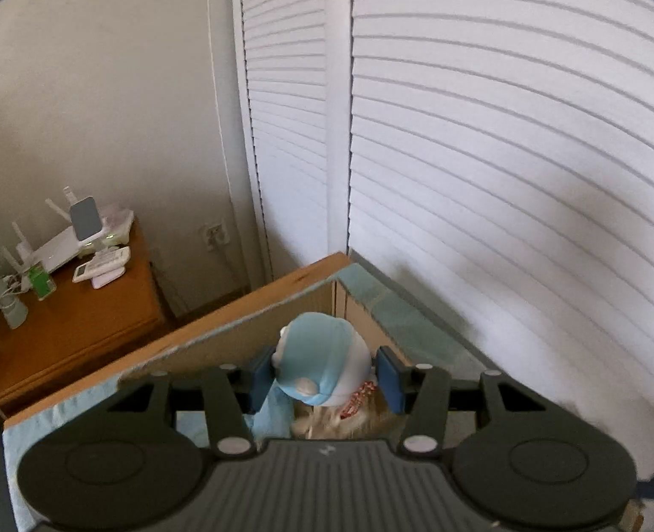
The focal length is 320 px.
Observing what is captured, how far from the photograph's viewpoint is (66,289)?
477mm

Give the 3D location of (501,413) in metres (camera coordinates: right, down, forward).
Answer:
(0.044, 0.037, 0.064)

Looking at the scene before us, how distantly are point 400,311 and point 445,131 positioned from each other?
206mm

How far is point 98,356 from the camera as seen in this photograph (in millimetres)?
390

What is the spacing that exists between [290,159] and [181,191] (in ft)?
1.154

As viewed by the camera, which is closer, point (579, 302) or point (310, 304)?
point (579, 302)

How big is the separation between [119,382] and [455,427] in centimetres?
29.8

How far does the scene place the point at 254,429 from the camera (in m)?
0.219

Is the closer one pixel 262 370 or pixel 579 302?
pixel 262 370

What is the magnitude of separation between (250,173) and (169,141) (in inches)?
9.32

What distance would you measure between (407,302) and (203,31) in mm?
742

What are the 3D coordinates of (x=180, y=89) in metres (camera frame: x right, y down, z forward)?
(-0.348, -0.427, 0.615)

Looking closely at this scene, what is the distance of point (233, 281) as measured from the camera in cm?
102.7

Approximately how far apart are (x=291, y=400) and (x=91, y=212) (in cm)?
50.9

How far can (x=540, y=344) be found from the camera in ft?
0.813

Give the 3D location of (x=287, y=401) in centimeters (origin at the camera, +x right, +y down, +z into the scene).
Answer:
(-3.4, 11.7, 25.7)

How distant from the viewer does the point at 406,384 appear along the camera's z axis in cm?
10.0

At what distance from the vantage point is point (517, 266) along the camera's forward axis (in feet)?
0.814

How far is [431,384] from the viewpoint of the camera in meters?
0.088

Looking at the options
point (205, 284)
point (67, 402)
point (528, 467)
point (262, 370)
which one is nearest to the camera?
point (528, 467)

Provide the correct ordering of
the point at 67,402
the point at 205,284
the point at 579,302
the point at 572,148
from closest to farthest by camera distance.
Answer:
1. the point at 572,148
2. the point at 579,302
3. the point at 67,402
4. the point at 205,284

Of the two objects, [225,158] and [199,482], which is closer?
[199,482]

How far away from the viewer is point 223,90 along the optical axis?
0.665m
